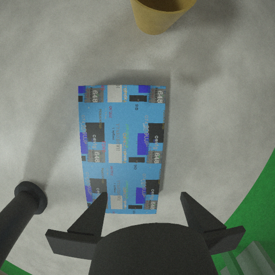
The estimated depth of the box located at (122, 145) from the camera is 25.0 centimetres.
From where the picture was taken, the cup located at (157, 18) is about 16.8 centimetres away.
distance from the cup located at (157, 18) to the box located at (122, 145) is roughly 18.5 centimetres
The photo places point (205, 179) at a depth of 33.2 centimetres.
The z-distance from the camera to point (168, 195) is 33.8 centimetres.
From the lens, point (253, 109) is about 29.4 centimetres away.
